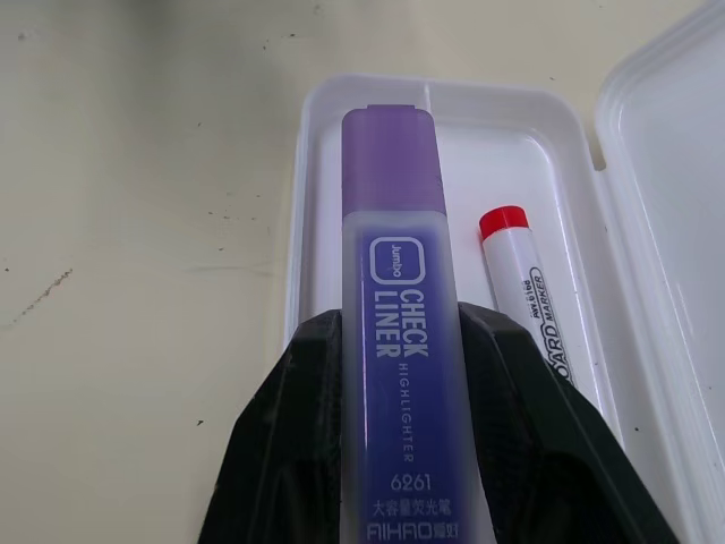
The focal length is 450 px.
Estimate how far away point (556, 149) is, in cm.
15.3
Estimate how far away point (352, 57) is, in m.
0.160
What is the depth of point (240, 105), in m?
0.146
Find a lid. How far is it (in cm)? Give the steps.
Position in the image: (391, 169)
Opposite edges: (342, 161), (437, 159)
Apparent span = √((437 - 342)² + (161 - 159)²) = 95 px
Real span ≈ 2.4 cm
Depth = focal length · real span / apparent span = 450 · 2.4 / 95 = 11.4 cm
